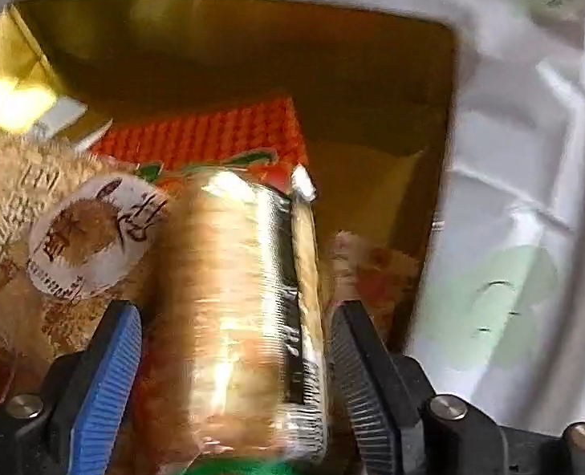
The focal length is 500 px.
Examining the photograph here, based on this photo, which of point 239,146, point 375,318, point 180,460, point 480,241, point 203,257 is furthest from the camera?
point 239,146

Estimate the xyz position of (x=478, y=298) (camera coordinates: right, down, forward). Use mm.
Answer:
(75, 26, 189)

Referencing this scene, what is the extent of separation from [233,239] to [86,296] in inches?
2.20

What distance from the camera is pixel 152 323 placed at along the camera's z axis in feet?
0.483

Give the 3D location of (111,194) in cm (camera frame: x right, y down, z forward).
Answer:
(-7.0, -1.6, 18.1)

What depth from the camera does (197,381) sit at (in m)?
0.129

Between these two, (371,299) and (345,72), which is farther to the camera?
(345,72)

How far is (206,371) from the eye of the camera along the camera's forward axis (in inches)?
5.14

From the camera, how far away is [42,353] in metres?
0.153

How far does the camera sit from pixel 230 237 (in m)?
0.151

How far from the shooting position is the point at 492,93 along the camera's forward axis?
0.230 meters

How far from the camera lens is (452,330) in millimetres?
184

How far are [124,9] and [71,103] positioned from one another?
6.7 centimetres

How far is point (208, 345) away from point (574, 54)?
0.243m

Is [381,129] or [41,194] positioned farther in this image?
[381,129]

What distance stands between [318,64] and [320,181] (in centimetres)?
6.1

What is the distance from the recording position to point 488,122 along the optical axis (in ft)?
0.735

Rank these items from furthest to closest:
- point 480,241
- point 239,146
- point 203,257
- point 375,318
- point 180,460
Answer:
point 239,146
point 480,241
point 375,318
point 203,257
point 180,460

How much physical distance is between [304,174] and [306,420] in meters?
0.109

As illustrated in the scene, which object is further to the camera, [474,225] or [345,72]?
[345,72]

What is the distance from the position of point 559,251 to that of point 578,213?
0.022 metres

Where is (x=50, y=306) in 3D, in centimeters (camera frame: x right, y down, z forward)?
(-8.4, 2.6, 15.8)

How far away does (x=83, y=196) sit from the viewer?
183mm
